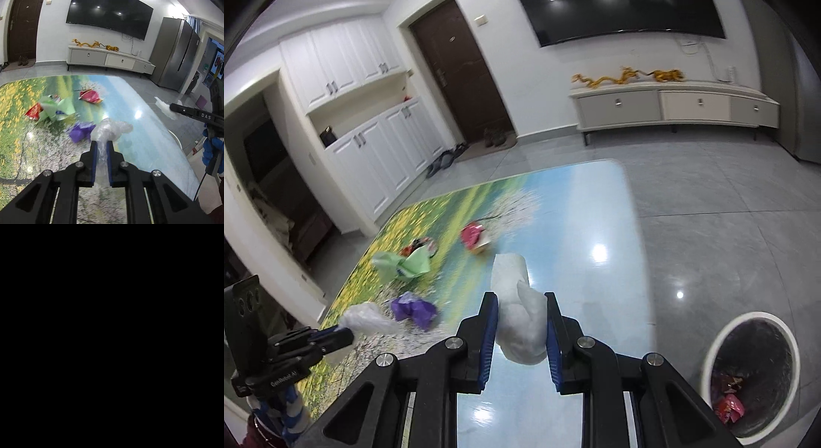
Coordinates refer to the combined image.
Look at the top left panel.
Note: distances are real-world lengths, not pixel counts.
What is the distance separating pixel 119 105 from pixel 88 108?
0.331 ft

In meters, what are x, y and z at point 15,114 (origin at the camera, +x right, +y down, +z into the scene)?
(-0.254, 0.004, 0.191)

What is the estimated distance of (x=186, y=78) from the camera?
7.451 ft

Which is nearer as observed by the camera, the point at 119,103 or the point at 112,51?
the point at 119,103

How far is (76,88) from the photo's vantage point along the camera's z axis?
1.125ft

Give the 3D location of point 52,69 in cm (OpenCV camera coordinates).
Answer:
(-97.5, -72.6, 146.6)

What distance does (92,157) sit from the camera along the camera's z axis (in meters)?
0.085

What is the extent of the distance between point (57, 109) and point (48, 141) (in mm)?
72

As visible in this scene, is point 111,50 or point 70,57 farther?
point 111,50

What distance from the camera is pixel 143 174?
0.069 metres

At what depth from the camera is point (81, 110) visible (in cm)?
27.4

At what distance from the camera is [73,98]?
11.86 inches

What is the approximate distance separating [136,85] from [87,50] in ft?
3.335

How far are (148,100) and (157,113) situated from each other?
0.908ft

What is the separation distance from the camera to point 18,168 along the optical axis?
11.2 cm

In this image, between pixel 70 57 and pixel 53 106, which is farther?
pixel 70 57

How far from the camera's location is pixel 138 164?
0.659 ft
